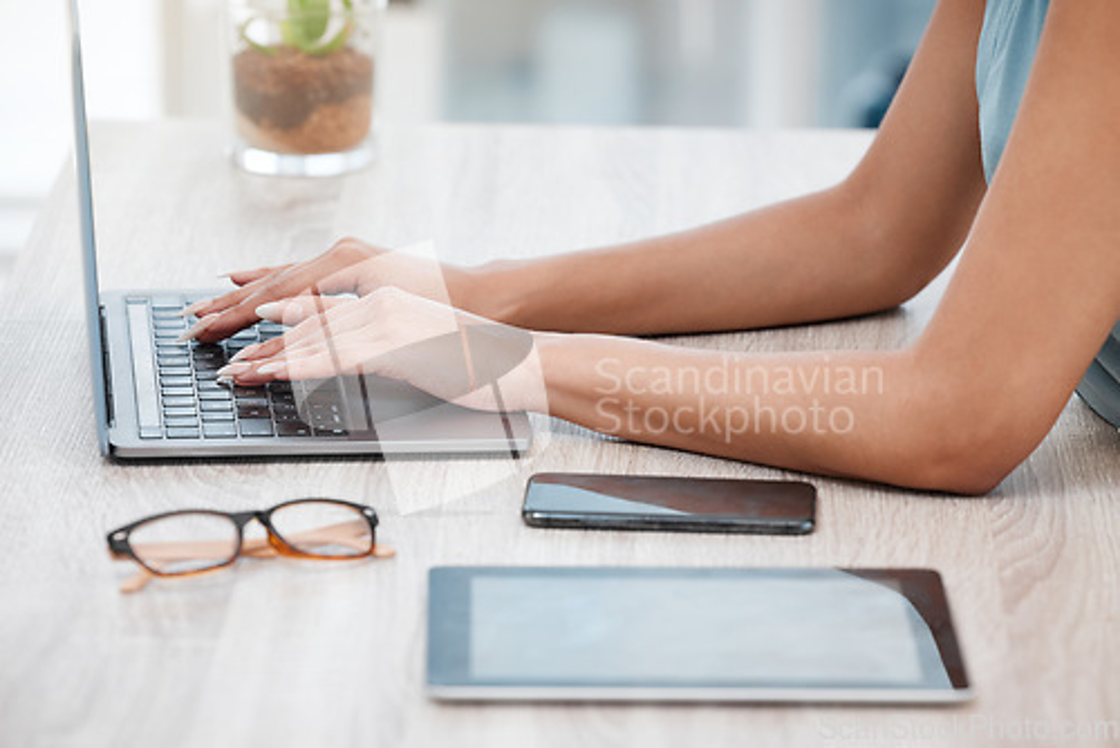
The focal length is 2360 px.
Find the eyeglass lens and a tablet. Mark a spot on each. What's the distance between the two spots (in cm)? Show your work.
Eyeglass lens: pixel (184, 543), depth: about 114.3 cm
Tablet: pixel (688, 634), depth: about 108.1 cm
Gap across the image: about 24.4 cm
Depth gap = 114.3 - 108.1 = 6.2 cm
Total distance = sqrt(gap across the image^2 + depth gap^2) = sqrt(24.4^2 + 6.2^2) = 25.2 cm
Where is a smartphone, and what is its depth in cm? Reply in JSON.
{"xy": [670, 505], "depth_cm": 119.4}
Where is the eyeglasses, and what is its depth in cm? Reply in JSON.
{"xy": [229, 543], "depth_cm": 114.5}
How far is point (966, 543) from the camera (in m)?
1.177
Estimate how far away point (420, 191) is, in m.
1.685
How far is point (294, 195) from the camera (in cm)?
166.6
